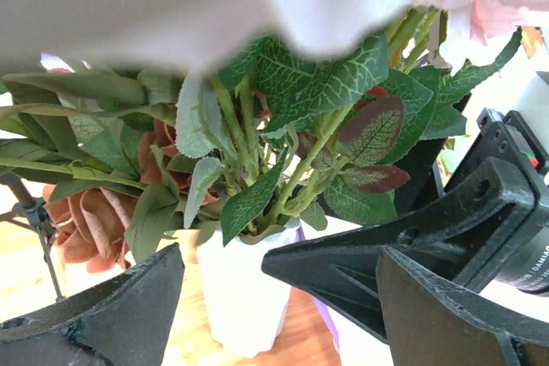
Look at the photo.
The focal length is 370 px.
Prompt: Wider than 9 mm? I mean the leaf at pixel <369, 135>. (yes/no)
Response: Yes.

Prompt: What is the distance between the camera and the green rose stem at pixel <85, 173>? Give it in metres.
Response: Estimated at 0.121 m.

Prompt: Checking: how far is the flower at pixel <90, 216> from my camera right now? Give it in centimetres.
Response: Maybe 14.0 cm.

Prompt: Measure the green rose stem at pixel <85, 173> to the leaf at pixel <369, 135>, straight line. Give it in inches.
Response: Around 4.4 in.

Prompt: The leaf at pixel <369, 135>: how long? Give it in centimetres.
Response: 3.4 cm end to end.

